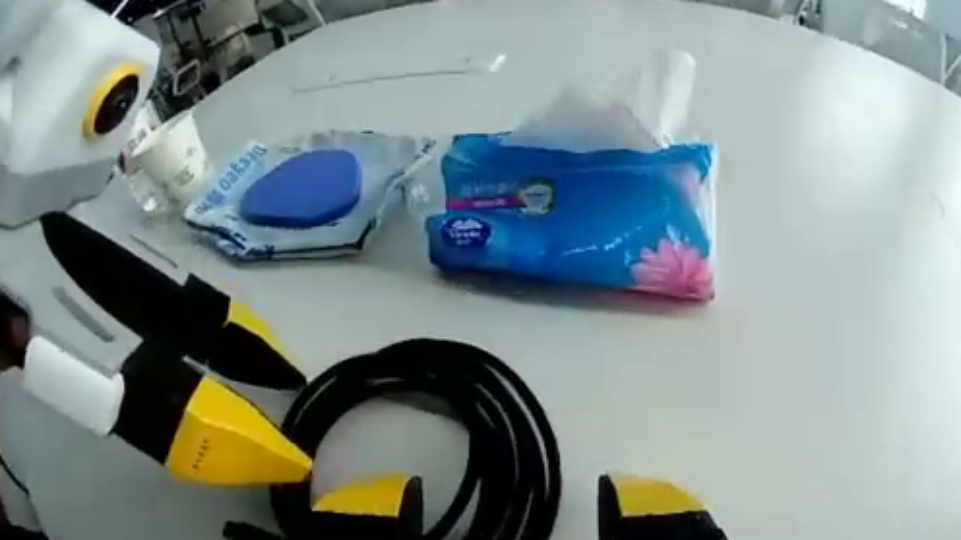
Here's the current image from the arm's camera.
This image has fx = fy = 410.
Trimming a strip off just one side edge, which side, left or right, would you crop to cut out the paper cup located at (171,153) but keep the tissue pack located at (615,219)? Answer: Left.
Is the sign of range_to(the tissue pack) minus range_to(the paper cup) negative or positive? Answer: Negative.
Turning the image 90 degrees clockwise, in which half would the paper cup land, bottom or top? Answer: Top.
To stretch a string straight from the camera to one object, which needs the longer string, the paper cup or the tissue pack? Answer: The paper cup.
